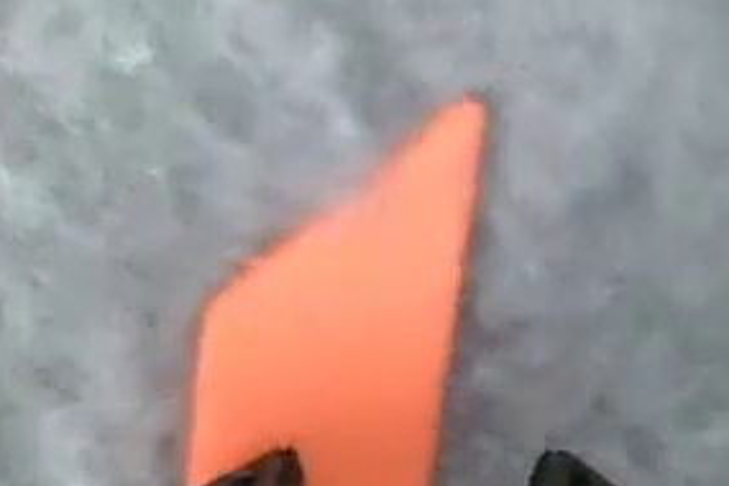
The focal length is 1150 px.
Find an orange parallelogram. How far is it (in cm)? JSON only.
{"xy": [326, 346], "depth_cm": 12.1}
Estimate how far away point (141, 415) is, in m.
0.122
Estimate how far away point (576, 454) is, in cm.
12.8
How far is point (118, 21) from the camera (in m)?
0.113
